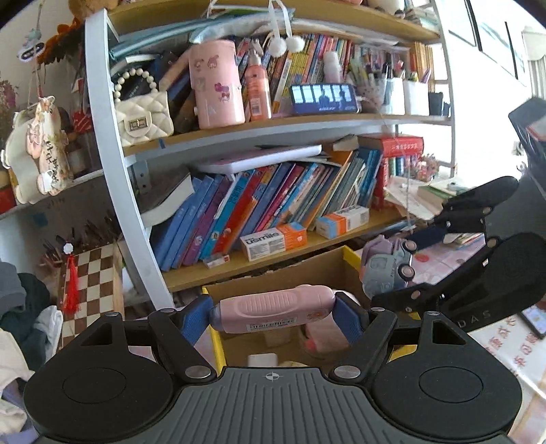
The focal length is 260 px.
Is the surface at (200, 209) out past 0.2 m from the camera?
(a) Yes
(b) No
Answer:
a
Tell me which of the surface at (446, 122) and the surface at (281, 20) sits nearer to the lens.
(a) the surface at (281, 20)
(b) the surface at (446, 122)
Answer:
a
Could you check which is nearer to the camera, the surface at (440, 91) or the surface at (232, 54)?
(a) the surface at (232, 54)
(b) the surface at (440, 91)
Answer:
a
